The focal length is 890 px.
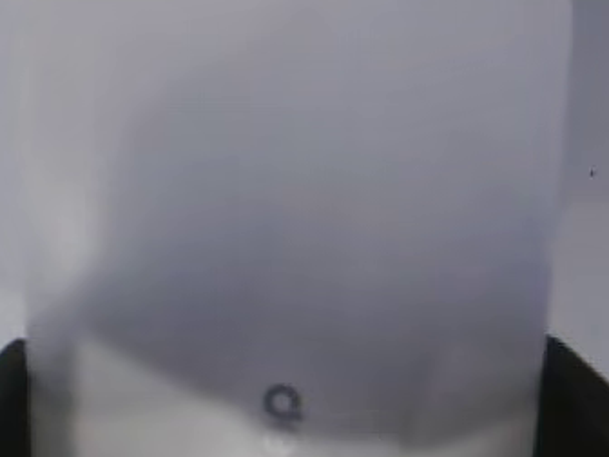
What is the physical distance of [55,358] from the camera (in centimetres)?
10.2

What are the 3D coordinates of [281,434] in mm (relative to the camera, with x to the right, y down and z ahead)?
(-3, 24, 104)

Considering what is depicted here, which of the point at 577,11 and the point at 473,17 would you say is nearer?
the point at 473,17

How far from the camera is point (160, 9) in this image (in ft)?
0.300

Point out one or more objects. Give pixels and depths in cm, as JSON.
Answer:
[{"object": "eraser", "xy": [292, 165], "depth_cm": 9.6}]

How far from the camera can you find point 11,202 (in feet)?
0.649

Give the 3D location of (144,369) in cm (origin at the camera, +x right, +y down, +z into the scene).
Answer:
(-1.8, 1.6, 10.1)

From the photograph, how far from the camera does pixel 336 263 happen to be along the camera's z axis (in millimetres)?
99

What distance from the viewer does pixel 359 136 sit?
96mm

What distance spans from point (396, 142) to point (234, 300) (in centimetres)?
2.5

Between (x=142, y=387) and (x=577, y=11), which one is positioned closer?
(x=142, y=387)

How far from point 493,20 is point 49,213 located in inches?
2.06

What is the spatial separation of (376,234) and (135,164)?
1.08 inches

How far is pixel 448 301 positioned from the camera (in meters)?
0.101

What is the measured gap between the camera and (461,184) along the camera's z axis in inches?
3.85

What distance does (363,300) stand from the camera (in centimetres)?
10.0

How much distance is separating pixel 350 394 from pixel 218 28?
1.73 inches

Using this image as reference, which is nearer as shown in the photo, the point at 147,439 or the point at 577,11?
the point at 147,439
